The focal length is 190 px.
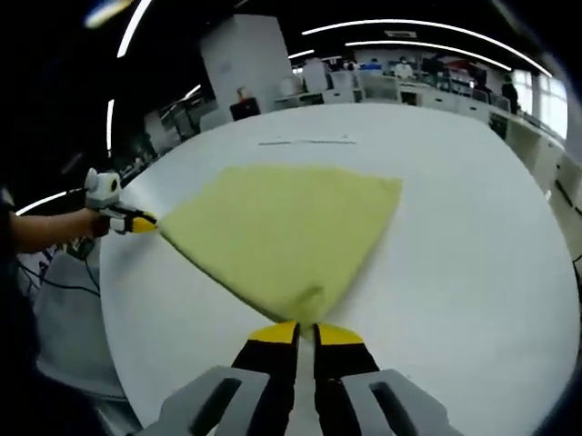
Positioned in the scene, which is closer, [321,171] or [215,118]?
[321,171]

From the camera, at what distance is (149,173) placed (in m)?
0.949

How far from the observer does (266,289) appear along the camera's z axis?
159 millimetres

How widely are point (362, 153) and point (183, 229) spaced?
34.0 cm

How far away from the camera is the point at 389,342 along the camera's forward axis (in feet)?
0.363

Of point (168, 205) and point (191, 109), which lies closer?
point (168, 205)

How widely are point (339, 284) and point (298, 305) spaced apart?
0.119ft

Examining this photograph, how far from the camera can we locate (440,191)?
8.07 inches

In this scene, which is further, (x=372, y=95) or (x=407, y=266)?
(x=372, y=95)

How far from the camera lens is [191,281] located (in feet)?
0.634

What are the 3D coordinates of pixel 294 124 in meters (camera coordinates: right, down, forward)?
(-0.028, -0.385, 0.601)

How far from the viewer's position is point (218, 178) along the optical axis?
1.261ft

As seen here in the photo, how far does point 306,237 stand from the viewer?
190mm

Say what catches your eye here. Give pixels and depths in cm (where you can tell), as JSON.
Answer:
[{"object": "thin pale template strip", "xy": [305, 141], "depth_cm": 43.4}, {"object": "yellow folded garment", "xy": [282, 226], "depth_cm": 21.1}, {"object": "white round table", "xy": [472, 272]}]

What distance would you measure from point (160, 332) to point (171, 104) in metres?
6.228

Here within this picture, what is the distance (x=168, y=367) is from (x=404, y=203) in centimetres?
31.4

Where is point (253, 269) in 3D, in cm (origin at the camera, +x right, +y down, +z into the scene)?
(-4.7, 3.4, 17.8)

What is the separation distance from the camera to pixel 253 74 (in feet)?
6.847
